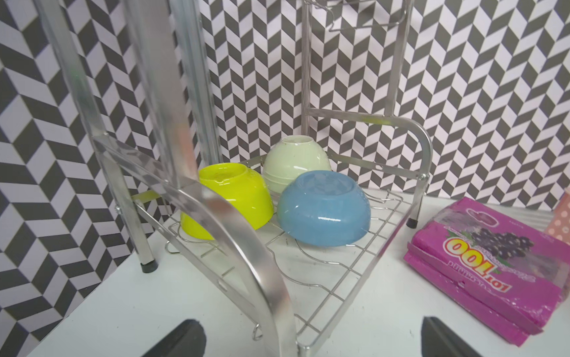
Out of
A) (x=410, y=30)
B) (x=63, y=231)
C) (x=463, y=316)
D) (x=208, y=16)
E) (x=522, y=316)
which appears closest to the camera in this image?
(x=522, y=316)

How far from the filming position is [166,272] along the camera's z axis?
27.3 cm

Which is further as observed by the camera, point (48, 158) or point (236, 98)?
point (236, 98)

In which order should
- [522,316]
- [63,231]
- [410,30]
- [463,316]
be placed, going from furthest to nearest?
[410,30] > [63,231] > [463,316] > [522,316]

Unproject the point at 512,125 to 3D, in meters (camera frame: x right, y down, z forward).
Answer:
(0.402, -0.087, 0.391)

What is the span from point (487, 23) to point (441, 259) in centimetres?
35.1

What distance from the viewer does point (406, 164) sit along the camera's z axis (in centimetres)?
46.8

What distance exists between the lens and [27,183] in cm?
23.4

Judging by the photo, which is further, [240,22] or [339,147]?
[339,147]

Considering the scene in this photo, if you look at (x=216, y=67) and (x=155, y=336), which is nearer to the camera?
(x=155, y=336)

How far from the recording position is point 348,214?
245 mm

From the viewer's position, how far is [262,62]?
1.448ft

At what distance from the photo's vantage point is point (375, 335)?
211 mm

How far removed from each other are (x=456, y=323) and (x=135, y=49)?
0.333 m

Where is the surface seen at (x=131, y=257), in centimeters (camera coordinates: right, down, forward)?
(-20.3, 9.9, 29.2)

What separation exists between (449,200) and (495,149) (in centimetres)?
11.5

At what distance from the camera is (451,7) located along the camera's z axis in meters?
0.352

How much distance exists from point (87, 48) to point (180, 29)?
0.507 ft

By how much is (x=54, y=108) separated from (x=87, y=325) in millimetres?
220

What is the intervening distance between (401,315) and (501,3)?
439mm

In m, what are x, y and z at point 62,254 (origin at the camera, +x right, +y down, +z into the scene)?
(-0.269, 0.086, 0.267)

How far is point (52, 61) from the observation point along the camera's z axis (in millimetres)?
248

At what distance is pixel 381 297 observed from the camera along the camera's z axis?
245 millimetres
